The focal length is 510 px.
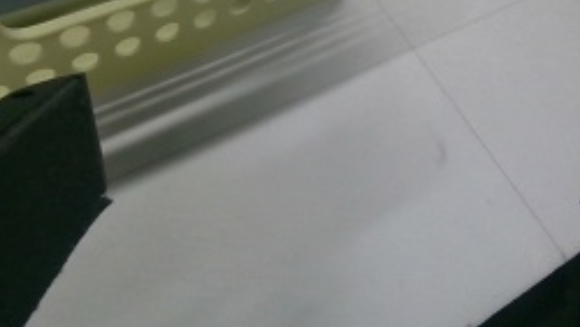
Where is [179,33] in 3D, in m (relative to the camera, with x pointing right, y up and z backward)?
(-0.040, 0.048, -0.187)

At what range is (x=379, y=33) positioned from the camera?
8.70 inches

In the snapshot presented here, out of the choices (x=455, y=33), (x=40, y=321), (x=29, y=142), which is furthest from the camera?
(x=455, y=33)

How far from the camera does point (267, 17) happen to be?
0.690 ft

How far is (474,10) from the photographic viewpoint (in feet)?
0.766

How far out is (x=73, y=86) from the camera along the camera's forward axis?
8.2 centimetres

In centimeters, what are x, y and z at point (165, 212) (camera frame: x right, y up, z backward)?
(-4.3, -1.7, -17.8)

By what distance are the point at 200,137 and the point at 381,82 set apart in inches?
3.11

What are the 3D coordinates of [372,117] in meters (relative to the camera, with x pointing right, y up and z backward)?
(0.034, 0.019, -0.204)

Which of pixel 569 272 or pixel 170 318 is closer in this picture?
pixel 170 318

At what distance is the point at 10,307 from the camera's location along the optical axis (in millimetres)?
72

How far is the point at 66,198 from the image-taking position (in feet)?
0.268

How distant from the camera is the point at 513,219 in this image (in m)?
0.194

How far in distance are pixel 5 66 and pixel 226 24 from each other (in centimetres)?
7.9

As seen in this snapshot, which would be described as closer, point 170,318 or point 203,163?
point 170,318

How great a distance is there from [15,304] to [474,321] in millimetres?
151

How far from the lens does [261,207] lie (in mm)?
183

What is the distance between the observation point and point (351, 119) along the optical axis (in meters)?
0.202

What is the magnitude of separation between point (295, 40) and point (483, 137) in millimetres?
89

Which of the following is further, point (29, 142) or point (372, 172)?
point (372, 172)

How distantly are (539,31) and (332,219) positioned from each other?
0.467ft

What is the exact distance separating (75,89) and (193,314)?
10.4cm

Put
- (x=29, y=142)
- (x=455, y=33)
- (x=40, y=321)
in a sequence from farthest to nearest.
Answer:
1. (x=455, y=33)
2. (x=40, y=321)
3. (x=29, y=142)
